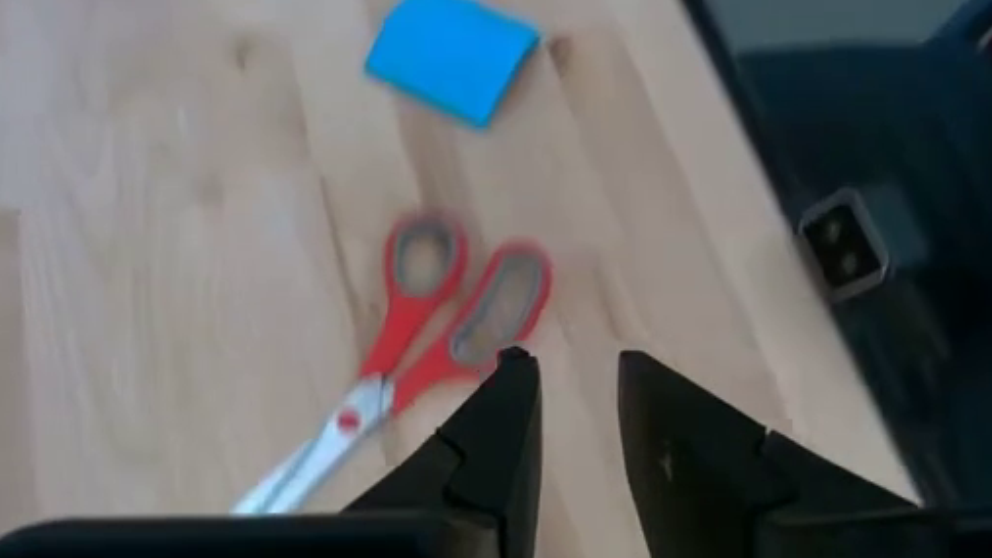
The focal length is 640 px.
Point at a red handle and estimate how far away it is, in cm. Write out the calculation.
Position in the image: (413, 306)
Edges: (406, 350), (433, 213)
Size in the image = sqrt((433 - 406)**2 + (350 - 213)**2) = 140 px
Real size ~ 7.0 cm
Depth = focal length * real size / size in the image = 640 * 7.0 / 140 = 32.0 cm
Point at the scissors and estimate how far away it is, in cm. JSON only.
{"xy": [460, 355], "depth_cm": 29.5}
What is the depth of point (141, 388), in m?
0.277
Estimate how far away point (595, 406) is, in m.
0.294
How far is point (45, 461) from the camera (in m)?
0.263
